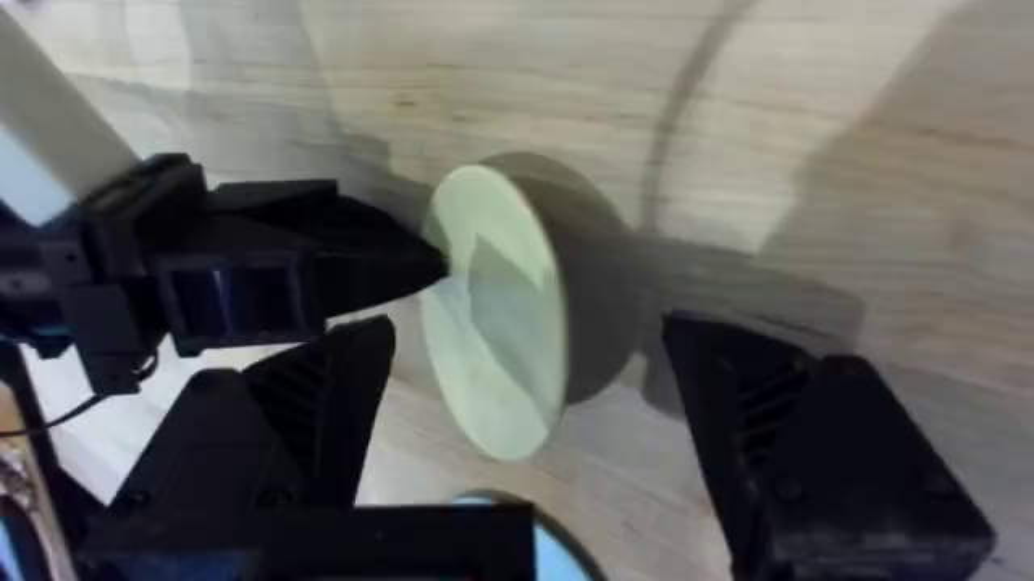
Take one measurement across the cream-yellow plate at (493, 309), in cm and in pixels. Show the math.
True size ≈ 11.2 cm
Edge pixels: (484, 167), (503, 458)
Size in pixels = √((503 - 484)² + (458 - 167)²) = 292 px
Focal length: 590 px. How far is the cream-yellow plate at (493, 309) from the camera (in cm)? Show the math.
Distance from the camera = focal length × true size / size in pixels = 590 × 11.2 / 292 = 22.6 cm
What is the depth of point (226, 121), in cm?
33.1
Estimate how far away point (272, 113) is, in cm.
30.7
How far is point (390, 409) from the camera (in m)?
0.33
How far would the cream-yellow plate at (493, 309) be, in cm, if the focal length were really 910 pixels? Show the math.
Distance from the camera = focal length × true size / size in pixels = 910 × 11.2 / 292 = 34.9 cm
